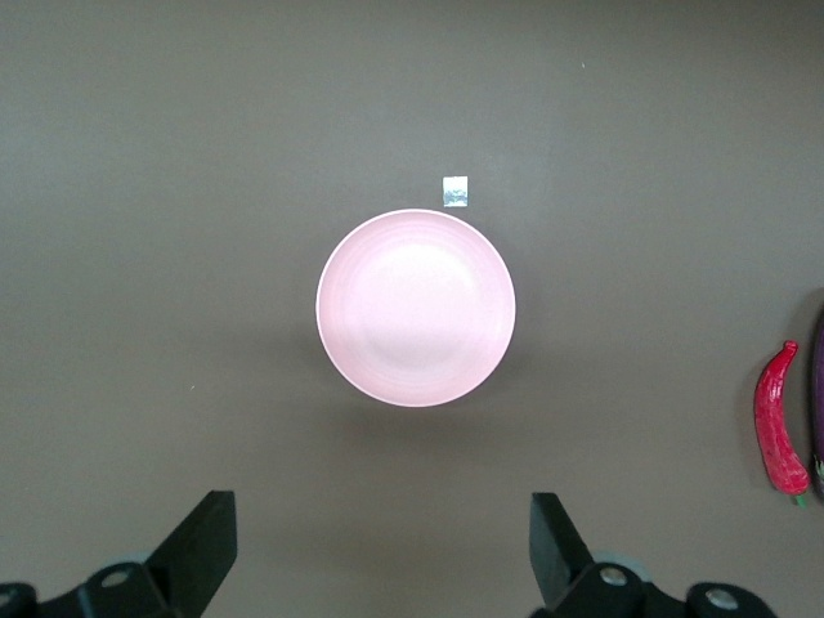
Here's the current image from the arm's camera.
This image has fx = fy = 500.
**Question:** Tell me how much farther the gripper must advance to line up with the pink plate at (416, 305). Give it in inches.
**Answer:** ~13.9 in

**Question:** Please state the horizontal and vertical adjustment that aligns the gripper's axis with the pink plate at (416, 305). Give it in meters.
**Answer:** right: 0.010 m and up: 0.040 m

